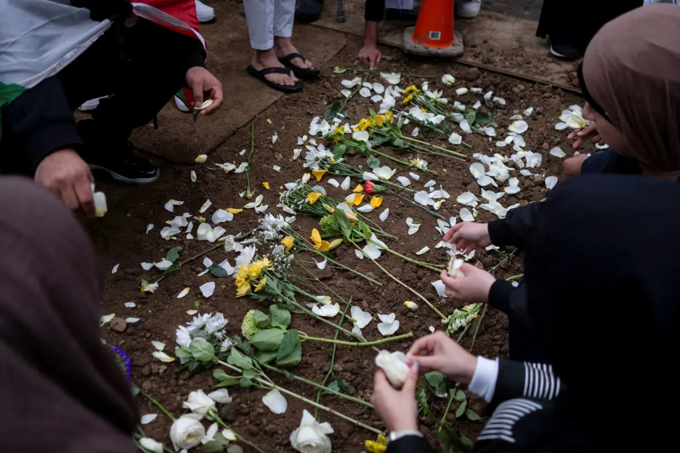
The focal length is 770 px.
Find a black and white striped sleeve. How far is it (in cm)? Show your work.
Location: (513, 380)
Edges: (472, 379), (561, 384)
Size in pixels = √((561 - 472)² + (384 - 379)²) = 89 px
Actual size ≈ 15.5 cm
Depth = focal length · actual size / size in pixels = 770 · 15.5 / 89 = 134.1 cm
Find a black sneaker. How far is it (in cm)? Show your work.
Location: (124, 166)
Edges: (83, 156), (160, 174)
Size in pixels = √((160 - 83)² + (174 - 156)²) = 79 px
Actual size ≈ 20.5 cm
Depth = focal length · actual size / size in pixels = 770 · 20.5 / 79 = 199.8 cm
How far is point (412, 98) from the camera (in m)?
2.435
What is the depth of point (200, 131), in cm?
224.0
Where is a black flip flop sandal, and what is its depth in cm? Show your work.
Location: (272, 84)
Edges: (246, 68), (301, 89)
Size in pixels = √((301 - 246)² + (89 - 68)²) = 59 px
Actual size ≈ 18.9 cm
Depth = focal length · actual size / size in pixels = 770 · 18.9 / 59 = 246.7 cm
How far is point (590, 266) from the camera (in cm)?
103.0
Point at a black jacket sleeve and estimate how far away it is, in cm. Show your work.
Location: (42, 121)
Edges: (35, 169), (40, 82)
Size in pixels = √((40 - 35)² + (169 - 82)²) = 87 px
Actual size ≈ 17.6 cm
Depth = focal length · actual size / size in pixels = 770 · 17.6 / 87 = 155.8 cm
